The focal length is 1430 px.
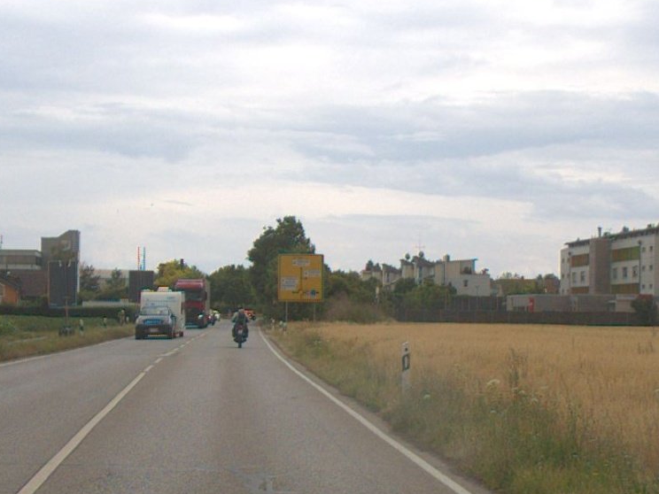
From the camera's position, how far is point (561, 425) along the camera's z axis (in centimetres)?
1369

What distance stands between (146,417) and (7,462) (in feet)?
20.4

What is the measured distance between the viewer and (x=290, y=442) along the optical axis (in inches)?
669

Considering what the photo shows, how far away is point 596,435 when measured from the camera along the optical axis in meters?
13.3

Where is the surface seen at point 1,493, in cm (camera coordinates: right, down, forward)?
(-269, 193, 1156)

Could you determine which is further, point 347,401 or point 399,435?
point 347,401

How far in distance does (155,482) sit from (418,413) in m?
6.91

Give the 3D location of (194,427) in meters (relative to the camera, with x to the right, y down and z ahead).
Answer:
(-1.77, 2.26, 18.65)

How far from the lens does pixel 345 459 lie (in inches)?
598

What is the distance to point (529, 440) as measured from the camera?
1409cm

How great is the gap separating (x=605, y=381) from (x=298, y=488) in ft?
24.0

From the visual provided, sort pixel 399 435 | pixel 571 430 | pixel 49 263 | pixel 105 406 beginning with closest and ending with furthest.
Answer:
1. pixel 571 430
2. pixel 399 435
3. pixel 105 406
4. pixel 49 263

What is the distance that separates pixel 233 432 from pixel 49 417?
3.18m

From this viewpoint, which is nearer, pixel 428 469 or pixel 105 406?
pixel 428 469

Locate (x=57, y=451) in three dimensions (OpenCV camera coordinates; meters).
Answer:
(-2.87, 2.06, 14.87)

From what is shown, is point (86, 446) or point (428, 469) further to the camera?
point (86, 446)

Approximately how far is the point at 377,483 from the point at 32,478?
123 inches

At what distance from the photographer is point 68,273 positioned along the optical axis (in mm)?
64289

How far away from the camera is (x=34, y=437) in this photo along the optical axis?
1647cm

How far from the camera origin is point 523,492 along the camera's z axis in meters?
12.2

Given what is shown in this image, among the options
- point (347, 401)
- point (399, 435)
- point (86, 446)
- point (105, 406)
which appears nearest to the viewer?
point (86, 446)

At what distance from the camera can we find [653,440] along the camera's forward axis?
12722mm

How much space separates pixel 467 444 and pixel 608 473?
4.69 meters
